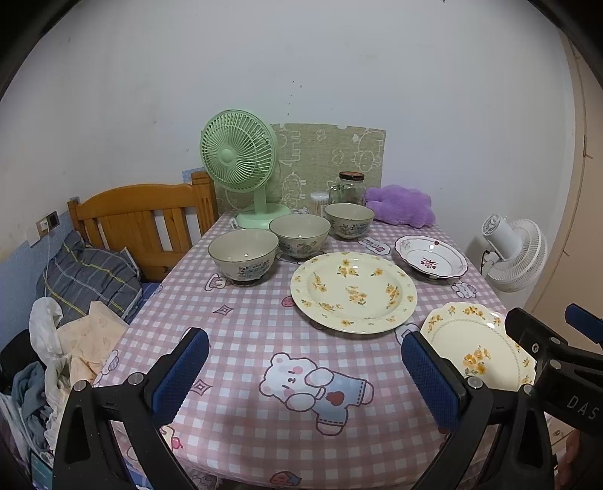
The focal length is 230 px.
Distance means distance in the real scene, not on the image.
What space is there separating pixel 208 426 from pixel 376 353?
0.764ft

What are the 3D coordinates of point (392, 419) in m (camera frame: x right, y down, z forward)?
(0.100, 0.176, 0.206)

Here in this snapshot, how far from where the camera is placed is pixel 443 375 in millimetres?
70

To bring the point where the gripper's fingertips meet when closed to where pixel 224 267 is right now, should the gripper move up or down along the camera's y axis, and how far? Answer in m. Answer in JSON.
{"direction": "up", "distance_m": 0.028}

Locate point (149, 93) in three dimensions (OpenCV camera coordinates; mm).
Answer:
(-567, -621, 529)

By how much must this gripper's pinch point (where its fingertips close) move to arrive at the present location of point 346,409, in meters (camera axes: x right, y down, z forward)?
(0.048, 0.130, 0.091)

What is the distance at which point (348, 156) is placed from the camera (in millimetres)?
661

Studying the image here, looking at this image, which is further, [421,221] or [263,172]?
[421,221]

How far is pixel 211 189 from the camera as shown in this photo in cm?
71.7

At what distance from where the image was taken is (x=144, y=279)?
3.060 feet

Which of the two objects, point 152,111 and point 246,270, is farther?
point 152,111

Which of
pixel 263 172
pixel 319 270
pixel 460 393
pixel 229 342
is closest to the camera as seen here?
pixel 460 393

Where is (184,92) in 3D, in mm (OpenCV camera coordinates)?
(-404, -576, 546)

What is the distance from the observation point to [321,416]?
0.707ft

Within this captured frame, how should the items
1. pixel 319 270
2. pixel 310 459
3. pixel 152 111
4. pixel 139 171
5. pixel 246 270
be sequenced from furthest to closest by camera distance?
pixel 139 171 > pixel 152 111 > pixel 319 270 > pixel 246 270 > pixel 310 459

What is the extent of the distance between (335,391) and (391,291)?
20.2 centimetres

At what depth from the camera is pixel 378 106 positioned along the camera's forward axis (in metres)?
0.564

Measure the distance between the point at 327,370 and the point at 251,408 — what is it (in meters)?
0.106

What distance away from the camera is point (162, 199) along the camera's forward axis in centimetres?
73.2

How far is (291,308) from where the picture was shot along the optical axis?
1.199 feet

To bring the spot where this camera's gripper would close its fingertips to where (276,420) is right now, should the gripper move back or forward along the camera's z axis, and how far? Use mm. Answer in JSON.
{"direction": "forward", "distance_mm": 81}

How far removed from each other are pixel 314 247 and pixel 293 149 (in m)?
0.391

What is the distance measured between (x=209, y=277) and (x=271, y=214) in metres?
0.294

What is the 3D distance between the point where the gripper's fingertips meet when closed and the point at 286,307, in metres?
0.243

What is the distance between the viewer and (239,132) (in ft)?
1.439

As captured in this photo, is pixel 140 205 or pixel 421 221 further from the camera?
pixel 140 205

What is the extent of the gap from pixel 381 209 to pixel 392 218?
43 mm
